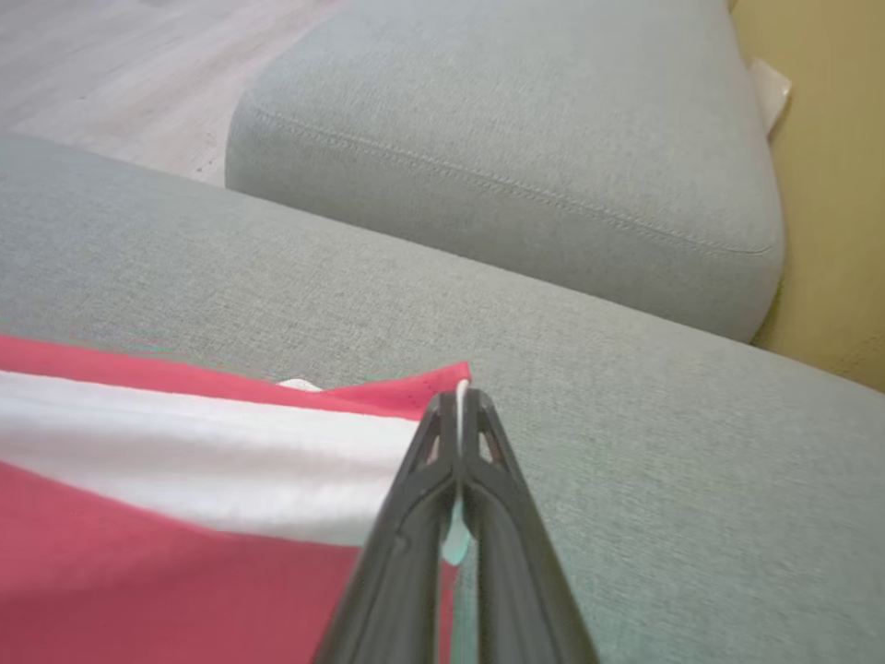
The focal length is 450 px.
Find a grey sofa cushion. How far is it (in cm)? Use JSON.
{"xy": [524, 132], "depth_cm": 41.5}
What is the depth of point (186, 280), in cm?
23.0
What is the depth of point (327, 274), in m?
0.249
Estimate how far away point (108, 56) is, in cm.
119.1
